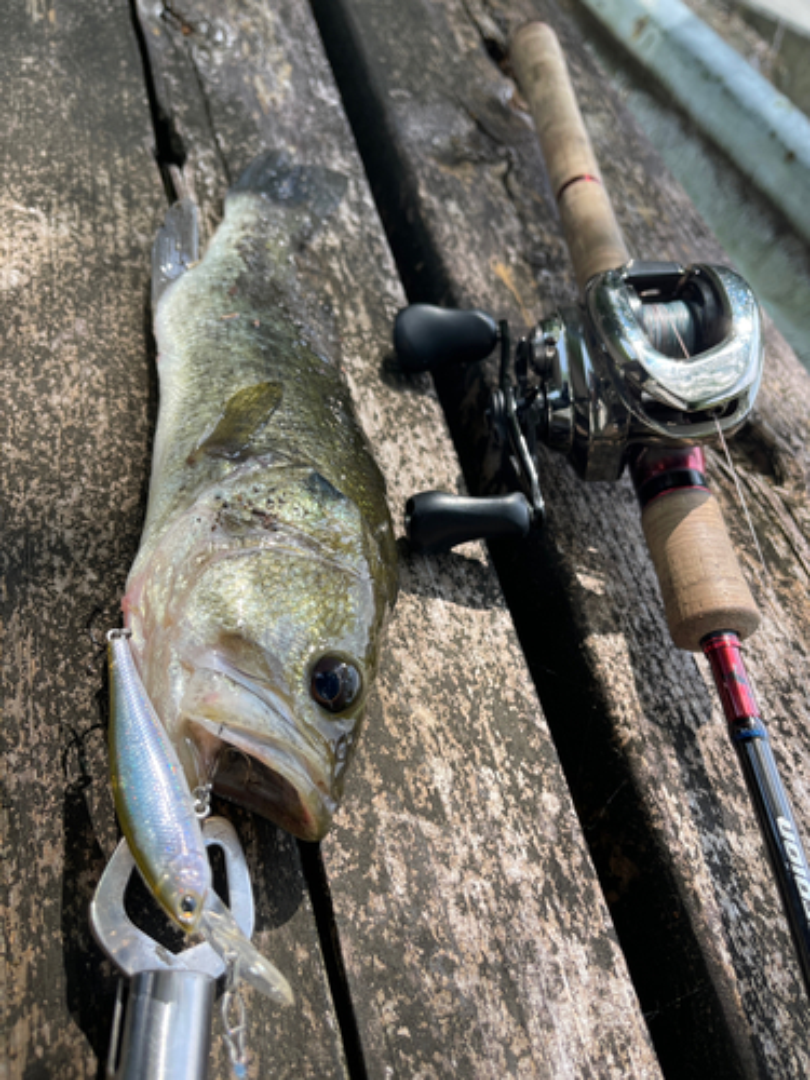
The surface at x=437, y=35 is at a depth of 472 mm.
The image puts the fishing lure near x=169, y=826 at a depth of 203 mm.
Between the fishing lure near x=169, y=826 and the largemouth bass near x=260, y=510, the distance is 87 mm.
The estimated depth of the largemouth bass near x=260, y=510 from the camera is 256 mm.
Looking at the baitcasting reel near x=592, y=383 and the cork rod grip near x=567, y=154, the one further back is the cork rod grip.
